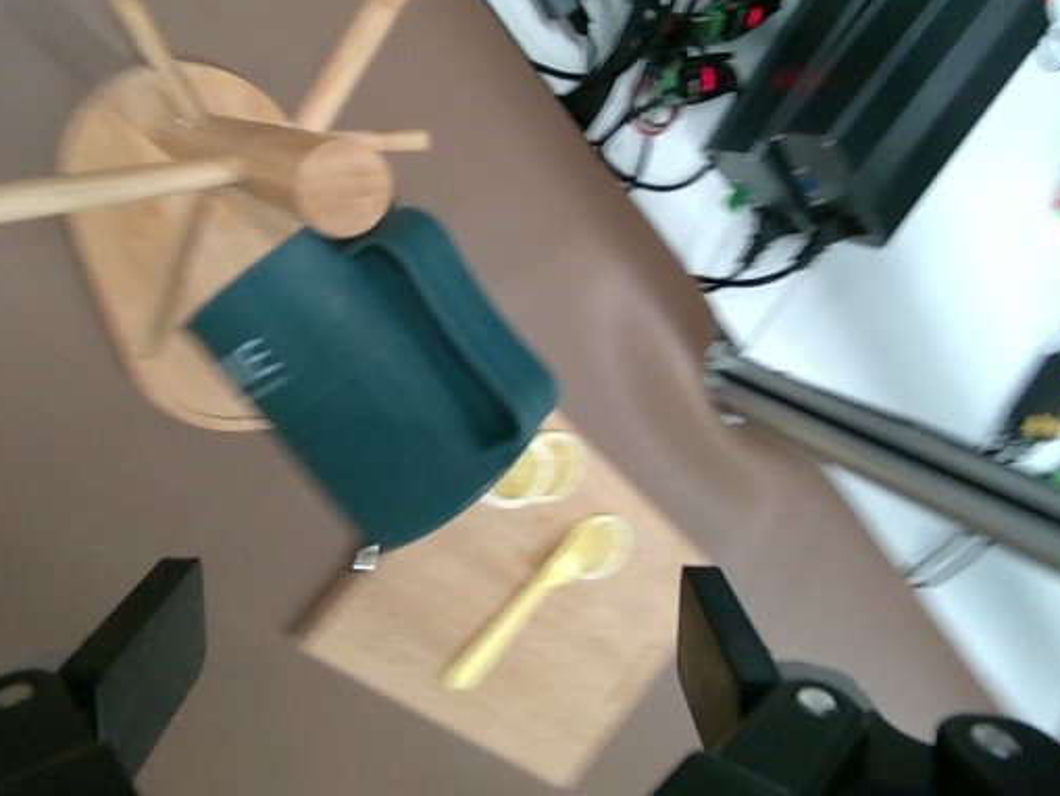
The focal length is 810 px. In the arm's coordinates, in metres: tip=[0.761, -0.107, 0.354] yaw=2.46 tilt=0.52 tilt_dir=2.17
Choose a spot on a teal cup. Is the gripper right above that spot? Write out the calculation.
Teal cup: at (369, 346)
Spot straight below the gripper: (345, 492)
Gap right in the picture ~ 0.007 m
Gap up in the picture ~ 0.040 m
Picture right, in the arm's axes = (cos(yaw), sin(yaw)) = (cos(2.46), sin(2.46)) = (-0.777, 0.630)
Picture up, in the arm's axes = (-sin(yaw), cos(yaw)) = (-0.630, -0.777)
Move = gap right * picture right + gap up * picture up = 0.007 * (-0.777, 0.630) + 0.040 * (-0.630, -0.777) = (-0.031, -0.027) m
New position = tip + move = (0.761, -0.107) + (-0.031, -0.027) = (0.730, -0.134) m
Length of the move = sqrt((-0.031)**2 + (-0.027)**2) = 0.041 m
Lined up (within 0.02 m)? 0.041 >= 0.02, so no
